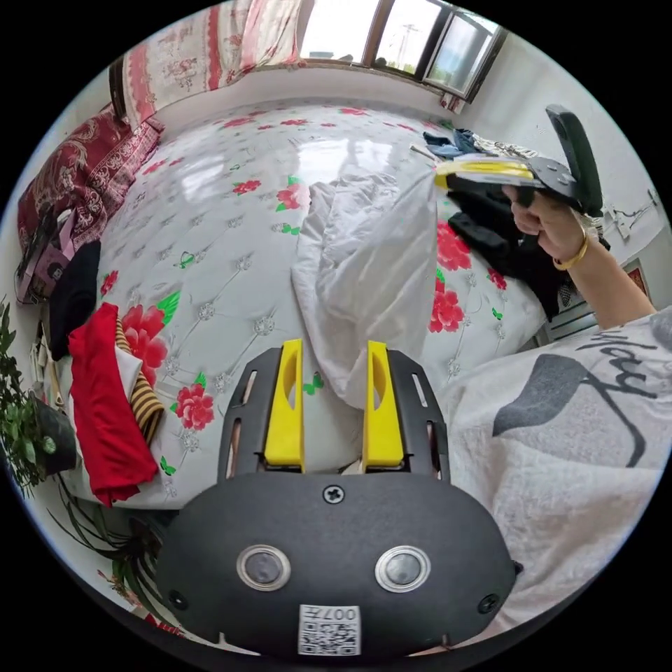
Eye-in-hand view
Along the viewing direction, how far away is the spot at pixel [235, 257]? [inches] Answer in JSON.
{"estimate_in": 13.9}

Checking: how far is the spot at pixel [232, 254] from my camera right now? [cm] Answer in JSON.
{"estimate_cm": 35.5}

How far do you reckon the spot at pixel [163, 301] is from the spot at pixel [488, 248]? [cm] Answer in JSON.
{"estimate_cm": 80.4}

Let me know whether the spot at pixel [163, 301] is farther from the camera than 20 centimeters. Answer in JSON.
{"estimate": true}

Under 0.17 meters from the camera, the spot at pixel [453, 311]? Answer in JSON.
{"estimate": false}

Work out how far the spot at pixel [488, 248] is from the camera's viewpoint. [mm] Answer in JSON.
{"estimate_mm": 413}

